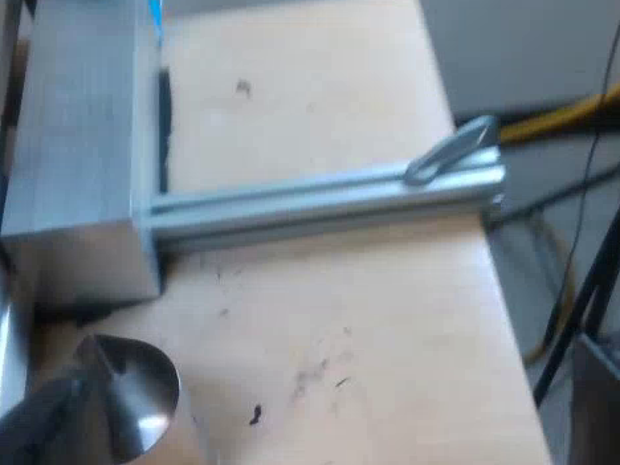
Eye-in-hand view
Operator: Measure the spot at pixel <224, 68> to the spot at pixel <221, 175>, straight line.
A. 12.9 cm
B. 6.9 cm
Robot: A
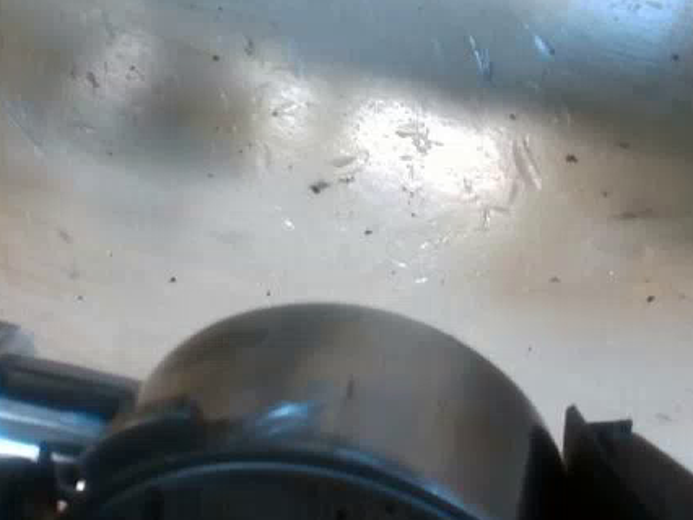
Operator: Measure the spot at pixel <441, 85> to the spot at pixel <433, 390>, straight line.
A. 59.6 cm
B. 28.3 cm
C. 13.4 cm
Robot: C
